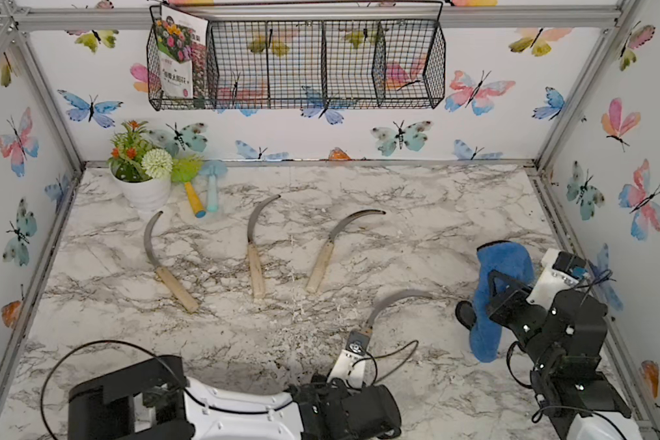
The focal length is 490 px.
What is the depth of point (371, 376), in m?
0.89
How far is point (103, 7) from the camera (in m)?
0.95
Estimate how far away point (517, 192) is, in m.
1.18
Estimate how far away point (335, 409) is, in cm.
64.2
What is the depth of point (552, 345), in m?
0.63
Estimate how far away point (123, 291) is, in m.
1.00
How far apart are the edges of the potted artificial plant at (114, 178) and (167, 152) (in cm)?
15.9
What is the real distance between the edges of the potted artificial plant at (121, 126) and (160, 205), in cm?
19.2
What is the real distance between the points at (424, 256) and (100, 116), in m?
0.81
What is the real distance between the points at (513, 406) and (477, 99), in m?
0.66
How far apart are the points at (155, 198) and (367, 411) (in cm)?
69.2
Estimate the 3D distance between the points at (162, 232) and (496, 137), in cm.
83.2
